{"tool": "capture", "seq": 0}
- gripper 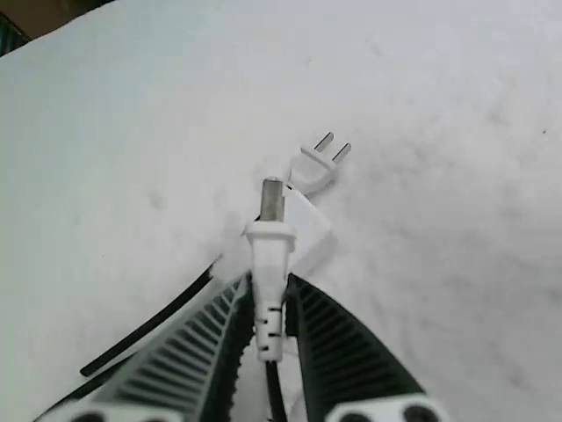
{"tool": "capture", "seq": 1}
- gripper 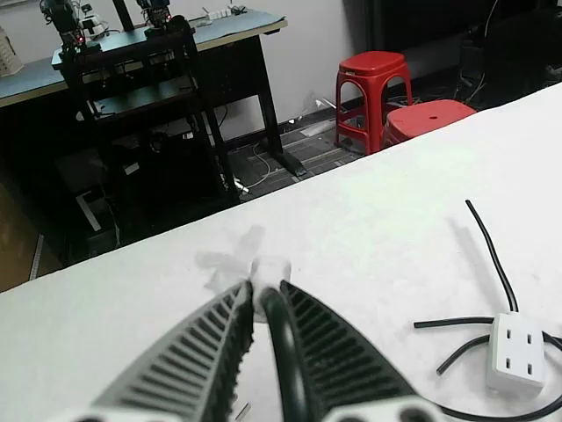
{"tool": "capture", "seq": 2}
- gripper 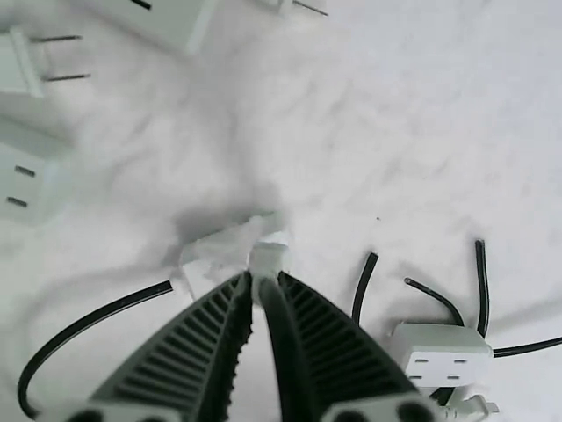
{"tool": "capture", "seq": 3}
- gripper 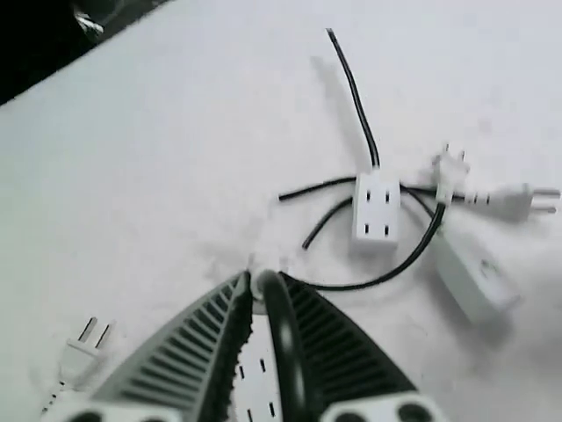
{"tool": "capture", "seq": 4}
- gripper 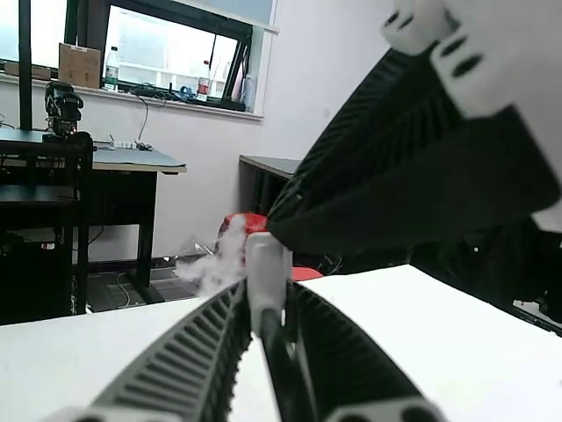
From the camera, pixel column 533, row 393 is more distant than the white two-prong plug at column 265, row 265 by 11.8 inches.
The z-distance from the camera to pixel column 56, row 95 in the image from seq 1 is 47.6 inches.
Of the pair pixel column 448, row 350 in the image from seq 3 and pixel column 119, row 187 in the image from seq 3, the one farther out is pixel column 119, row 187 in the image from seq 3.
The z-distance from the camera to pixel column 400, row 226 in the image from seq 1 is 15.5 inches.
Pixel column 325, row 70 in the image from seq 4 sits 106.3 inches from the camera.
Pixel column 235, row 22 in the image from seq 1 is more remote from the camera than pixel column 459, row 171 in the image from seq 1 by 35.6 inches.
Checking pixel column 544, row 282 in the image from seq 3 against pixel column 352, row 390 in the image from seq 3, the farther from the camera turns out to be pixel column 544, row 282 in the image from seq 3.
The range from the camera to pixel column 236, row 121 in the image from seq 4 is 98.1 inches.
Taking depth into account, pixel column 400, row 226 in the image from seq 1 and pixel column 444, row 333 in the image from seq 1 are 5.0 inches apart.
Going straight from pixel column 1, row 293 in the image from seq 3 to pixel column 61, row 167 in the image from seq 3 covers 4.2 inches.
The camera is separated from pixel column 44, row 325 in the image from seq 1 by 14.7 inches.
